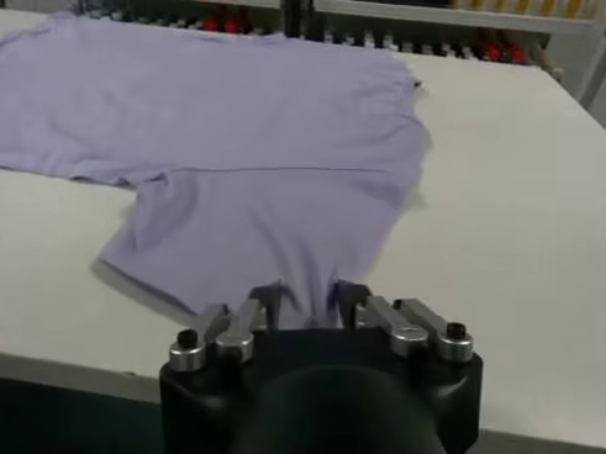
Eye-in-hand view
The image puts the point at [94, 107] at a depth of 39.9 cm.
The distance between the camera and the point at [516, 104] comes out to 44.6 cm.
From the lens, the point at [535, 193] is about 31.9 cm away.
Comparing the point at [161, 42] and the point at [4, 344], the more distant object is the point at [161, 42].
